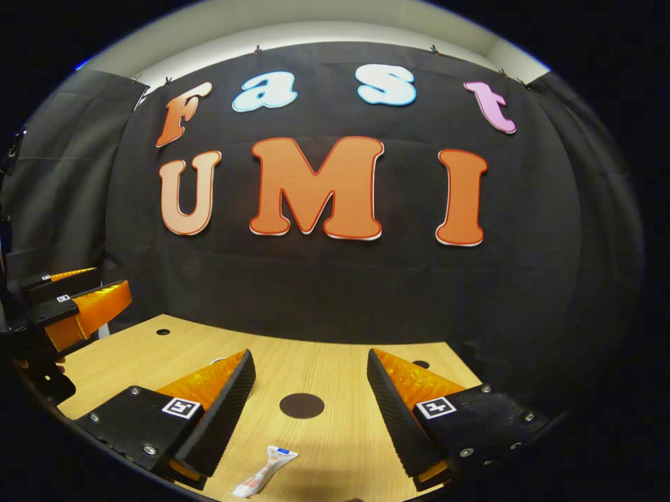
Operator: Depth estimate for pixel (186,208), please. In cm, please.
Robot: 60.1
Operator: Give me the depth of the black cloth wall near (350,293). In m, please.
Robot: 0.593
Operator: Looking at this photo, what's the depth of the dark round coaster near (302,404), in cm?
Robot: 33.9
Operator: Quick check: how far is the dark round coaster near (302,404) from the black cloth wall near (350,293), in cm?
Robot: 34.8
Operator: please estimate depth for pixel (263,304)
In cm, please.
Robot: 62.7
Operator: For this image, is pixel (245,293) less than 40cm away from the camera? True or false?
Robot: False.
